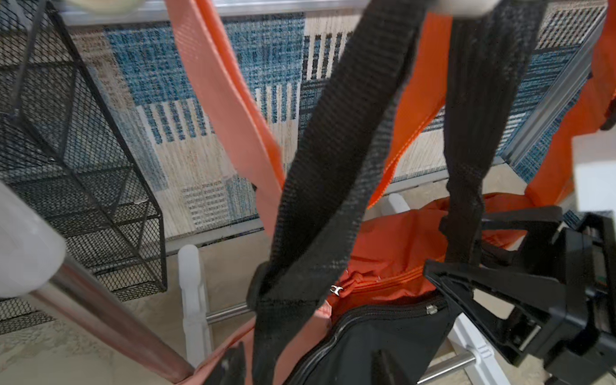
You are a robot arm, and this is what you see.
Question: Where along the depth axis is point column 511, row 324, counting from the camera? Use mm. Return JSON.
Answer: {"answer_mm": 190}

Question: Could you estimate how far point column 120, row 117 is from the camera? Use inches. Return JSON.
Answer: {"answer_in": 13.6}

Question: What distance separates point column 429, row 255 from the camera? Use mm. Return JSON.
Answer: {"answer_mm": 347}

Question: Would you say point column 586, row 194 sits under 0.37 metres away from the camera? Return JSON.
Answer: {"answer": true}

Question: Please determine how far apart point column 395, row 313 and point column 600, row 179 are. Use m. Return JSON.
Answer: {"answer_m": 0.220}

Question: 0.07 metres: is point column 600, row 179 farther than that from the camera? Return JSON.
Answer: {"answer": true}

